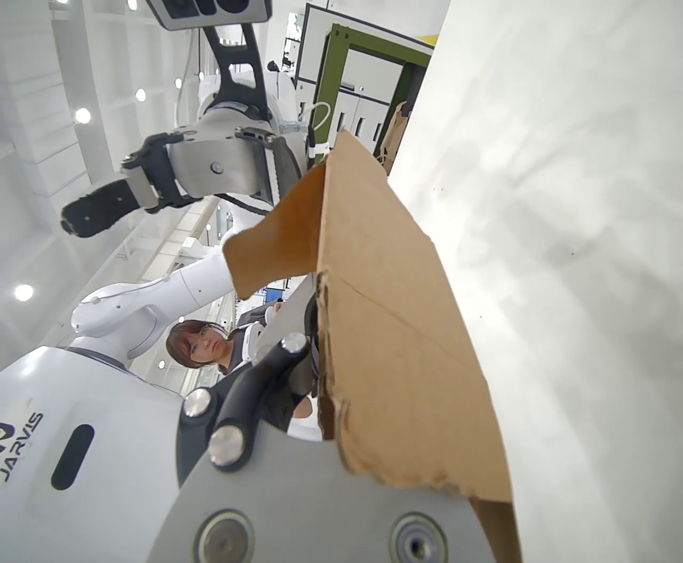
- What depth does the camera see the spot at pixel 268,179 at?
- 16.6 cm
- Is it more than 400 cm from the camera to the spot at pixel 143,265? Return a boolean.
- true
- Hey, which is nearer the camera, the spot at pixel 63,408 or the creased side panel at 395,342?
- the creased side panel at 395,342
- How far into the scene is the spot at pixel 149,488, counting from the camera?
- 28.7 cm
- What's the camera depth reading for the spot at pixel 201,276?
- 49.4 cm
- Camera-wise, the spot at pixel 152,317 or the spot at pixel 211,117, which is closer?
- the spot at pixel 211,117
